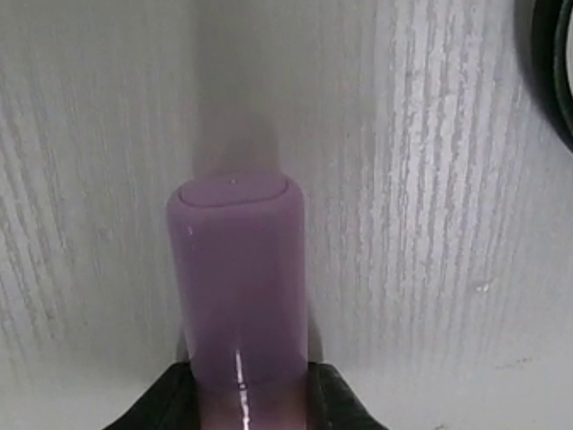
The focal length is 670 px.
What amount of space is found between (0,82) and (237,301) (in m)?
0.053

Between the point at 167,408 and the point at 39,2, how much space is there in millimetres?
67

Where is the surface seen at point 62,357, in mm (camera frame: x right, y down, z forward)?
(-48, 31, 140)

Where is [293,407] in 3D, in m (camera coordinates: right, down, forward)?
(0.001, 0.039, 0.132)

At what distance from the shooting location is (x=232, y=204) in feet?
0.359

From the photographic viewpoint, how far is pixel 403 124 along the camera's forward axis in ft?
0.402

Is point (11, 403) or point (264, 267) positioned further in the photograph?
point (11, 403)

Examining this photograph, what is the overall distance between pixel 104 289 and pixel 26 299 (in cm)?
1.6

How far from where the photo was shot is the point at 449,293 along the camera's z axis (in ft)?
0.467

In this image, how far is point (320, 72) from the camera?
0.382ft

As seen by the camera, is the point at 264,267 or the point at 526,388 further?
the point at 526,388

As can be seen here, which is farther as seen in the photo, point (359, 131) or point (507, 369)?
point (507, 369)

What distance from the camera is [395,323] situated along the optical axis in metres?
0.145

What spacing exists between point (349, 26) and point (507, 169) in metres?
0.042

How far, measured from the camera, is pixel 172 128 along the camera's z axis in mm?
118

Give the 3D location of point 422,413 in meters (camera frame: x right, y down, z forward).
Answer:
(0.033, 0.049, 0.159)

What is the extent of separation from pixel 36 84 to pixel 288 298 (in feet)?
0.183

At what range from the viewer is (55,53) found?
11.1cm

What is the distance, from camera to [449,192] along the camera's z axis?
13.0 cm

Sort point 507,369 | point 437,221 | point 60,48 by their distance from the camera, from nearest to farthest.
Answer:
point 60,48, point 437,221, point 507,369

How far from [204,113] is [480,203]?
0.184 ft

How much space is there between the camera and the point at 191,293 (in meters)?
0.117

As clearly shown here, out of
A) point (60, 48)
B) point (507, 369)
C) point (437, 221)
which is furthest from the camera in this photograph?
point (507, 369)
